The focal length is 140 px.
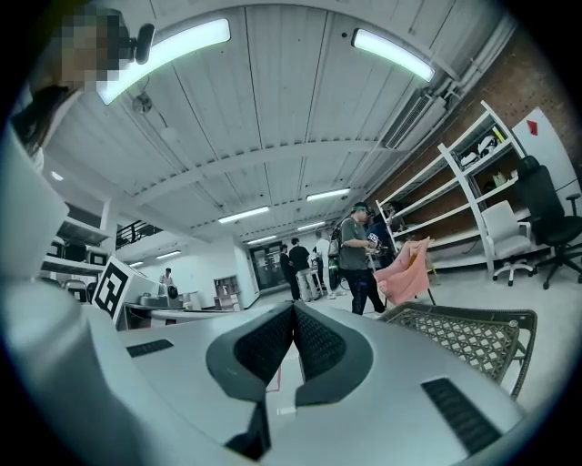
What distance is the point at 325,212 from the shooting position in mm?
5265

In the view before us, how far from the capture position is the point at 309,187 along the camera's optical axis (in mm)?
3587

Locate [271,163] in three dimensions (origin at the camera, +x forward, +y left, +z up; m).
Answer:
(2.389, 0.416, 1.309)

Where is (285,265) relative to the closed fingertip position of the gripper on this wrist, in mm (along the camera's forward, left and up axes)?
(3878, 247, -887)

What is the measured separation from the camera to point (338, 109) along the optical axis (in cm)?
156.8

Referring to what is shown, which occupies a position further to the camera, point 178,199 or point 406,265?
point 178,199

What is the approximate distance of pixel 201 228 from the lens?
3706 mm

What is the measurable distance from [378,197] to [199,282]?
663.0 centimetres

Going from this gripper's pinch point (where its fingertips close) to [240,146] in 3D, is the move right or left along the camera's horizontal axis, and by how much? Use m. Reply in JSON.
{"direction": "left", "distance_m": 0.814}

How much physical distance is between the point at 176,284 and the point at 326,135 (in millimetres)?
6101

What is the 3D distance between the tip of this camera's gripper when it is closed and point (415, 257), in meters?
1.847

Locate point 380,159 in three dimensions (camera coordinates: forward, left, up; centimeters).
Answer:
(298.1, -225.7, 191.8)

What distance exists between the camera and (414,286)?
1195mm

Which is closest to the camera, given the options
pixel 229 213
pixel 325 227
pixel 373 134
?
pixel 373 134

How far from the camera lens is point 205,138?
1.497 m

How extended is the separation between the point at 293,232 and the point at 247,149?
3.585 m

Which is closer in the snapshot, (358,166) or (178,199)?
(178,199)

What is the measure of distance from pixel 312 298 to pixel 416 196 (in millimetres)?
3874

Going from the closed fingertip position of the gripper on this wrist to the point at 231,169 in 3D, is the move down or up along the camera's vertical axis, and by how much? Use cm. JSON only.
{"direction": "up", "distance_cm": 106.0}

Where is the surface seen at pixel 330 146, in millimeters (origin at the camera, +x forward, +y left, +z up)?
(2164, -653, 1533)

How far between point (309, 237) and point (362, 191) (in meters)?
2.572

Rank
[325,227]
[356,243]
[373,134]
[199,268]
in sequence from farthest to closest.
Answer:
[325,227] → [199,268] → [373,134] → [356,243]

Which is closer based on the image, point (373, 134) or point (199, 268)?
point (373, 134)

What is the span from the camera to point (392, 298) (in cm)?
133.4

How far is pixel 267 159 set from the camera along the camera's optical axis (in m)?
2.017

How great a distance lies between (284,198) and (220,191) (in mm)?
1719

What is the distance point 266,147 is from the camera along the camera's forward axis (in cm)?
201.9
